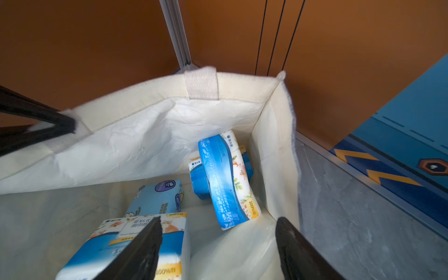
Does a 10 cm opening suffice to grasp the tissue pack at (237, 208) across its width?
yes
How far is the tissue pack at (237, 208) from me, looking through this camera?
Maybe 23 cm.
